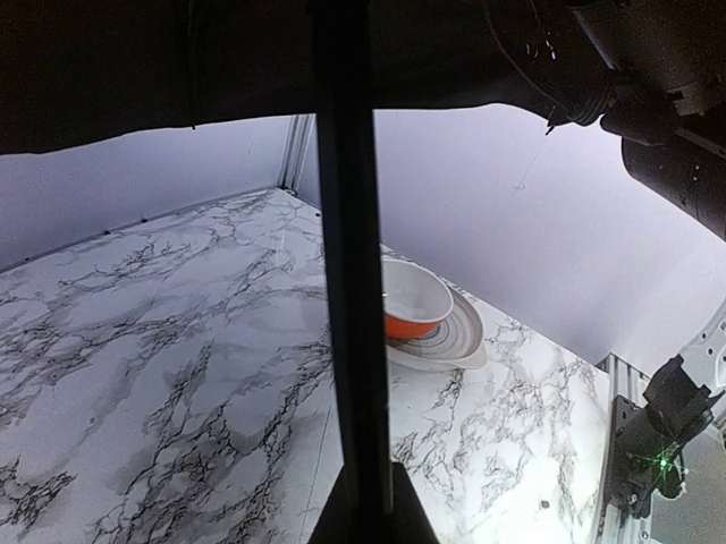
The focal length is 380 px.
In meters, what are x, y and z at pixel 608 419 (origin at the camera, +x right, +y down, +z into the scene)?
(0.321, 0.189, 0.423)

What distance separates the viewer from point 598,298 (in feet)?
1.821

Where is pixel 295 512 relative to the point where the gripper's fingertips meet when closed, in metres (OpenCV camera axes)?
(-0.058, 0.125, 0.159)

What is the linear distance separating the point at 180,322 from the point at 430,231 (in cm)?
45.1

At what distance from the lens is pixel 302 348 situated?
404mm

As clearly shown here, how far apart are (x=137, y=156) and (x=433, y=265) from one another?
0.540 m

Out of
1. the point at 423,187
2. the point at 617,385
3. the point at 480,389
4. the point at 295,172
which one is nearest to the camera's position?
the point at 480,389

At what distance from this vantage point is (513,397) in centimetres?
42.2

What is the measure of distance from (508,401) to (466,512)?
163 mm

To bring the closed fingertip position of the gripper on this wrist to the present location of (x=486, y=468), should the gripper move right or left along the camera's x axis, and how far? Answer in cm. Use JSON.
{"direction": "right", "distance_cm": 11.1}

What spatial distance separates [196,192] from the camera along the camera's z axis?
2.066ft

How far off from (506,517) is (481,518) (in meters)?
0.026

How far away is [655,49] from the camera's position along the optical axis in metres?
0.078

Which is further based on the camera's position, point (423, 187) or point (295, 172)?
point (295, 172)

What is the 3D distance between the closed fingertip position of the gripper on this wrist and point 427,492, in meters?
0.246

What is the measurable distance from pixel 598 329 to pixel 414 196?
40.0cm

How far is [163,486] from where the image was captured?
0.235 m

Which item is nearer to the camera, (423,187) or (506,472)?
(506,472)

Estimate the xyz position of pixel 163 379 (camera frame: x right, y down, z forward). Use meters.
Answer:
(-0.194, 0.094, 0.317)

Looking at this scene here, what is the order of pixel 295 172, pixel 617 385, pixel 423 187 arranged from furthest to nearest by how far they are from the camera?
pixel 295 172 → pixel 423 187 → pixel 617 385

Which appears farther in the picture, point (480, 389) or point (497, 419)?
point (480, 389)

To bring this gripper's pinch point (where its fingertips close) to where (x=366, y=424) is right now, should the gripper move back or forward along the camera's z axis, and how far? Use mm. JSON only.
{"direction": "back", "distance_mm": 40}

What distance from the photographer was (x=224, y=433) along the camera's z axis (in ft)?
0.961

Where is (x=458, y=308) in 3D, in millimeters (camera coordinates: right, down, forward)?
(124, 41, 524)

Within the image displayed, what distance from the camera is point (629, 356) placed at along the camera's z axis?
1.817 ft

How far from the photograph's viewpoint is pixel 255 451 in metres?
0.288

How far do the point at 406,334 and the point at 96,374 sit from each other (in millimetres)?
324
